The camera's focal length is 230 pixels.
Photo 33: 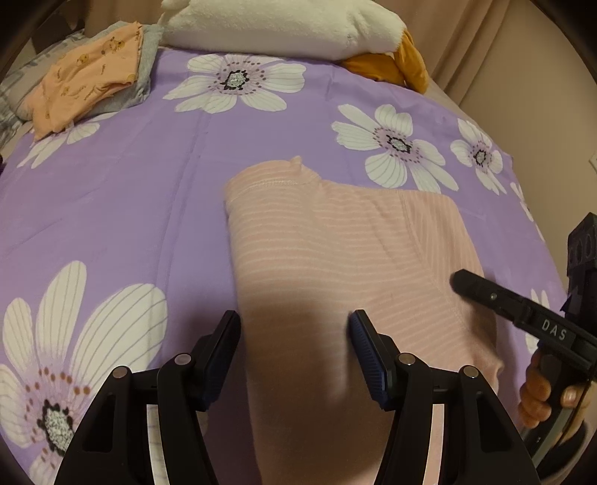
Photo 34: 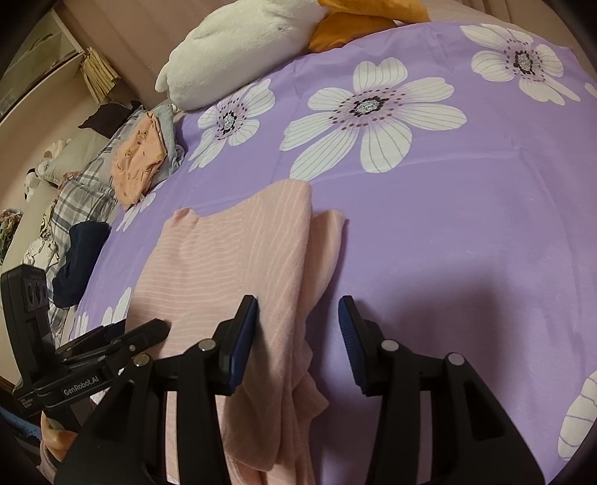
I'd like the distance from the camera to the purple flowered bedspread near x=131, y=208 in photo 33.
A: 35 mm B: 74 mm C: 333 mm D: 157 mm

D

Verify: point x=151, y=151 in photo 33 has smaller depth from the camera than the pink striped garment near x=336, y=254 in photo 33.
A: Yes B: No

B

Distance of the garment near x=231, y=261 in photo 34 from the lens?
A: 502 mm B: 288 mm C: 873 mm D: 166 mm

D

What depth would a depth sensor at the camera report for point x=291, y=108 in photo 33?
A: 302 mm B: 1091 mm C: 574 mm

A

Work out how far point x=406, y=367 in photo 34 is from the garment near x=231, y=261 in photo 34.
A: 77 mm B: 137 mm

B

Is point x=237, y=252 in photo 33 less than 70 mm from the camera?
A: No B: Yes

A

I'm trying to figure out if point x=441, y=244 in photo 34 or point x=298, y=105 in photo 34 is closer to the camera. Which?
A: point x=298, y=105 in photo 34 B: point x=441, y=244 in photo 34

B

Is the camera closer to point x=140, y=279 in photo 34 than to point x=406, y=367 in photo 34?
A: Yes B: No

B

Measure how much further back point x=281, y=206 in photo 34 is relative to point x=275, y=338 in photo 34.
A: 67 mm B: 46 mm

B

